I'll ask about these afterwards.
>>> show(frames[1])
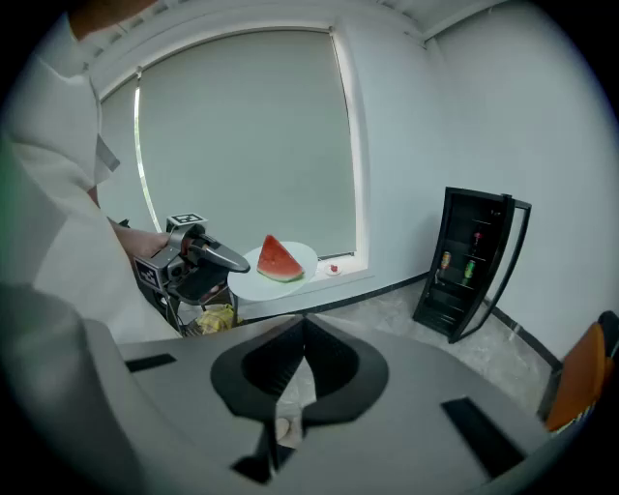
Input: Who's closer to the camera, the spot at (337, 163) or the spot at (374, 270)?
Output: the spot at (337, 163)
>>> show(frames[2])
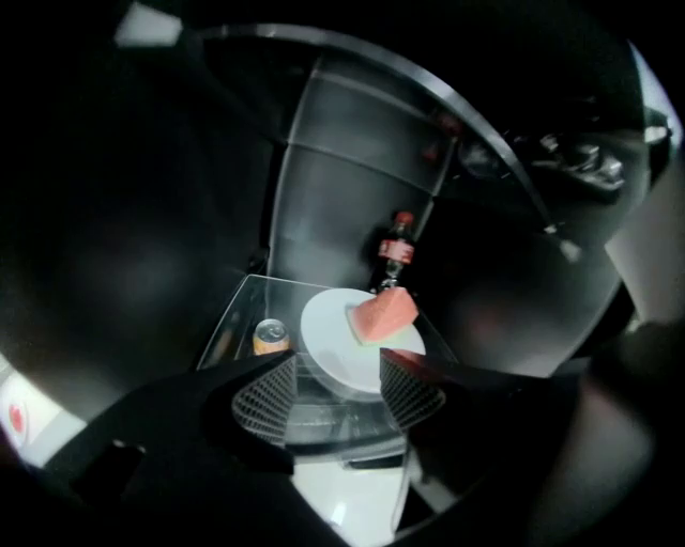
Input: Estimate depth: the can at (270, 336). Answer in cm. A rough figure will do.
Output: 25cm
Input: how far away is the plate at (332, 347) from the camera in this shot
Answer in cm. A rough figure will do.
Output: 15cm
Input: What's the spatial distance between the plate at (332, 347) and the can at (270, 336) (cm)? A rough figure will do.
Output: 15cm
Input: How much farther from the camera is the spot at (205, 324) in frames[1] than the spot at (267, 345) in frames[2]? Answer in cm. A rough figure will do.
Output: 49cm
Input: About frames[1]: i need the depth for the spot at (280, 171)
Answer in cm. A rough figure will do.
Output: 93cm
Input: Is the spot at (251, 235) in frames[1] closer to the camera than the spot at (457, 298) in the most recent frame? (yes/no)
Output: no
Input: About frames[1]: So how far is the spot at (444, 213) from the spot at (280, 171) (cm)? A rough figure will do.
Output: 108cm
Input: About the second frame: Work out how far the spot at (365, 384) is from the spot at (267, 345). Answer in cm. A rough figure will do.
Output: 18cm
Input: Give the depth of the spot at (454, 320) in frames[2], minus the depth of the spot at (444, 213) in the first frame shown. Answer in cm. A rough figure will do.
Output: -46cm
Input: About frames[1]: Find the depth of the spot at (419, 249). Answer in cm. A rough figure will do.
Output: 128cm
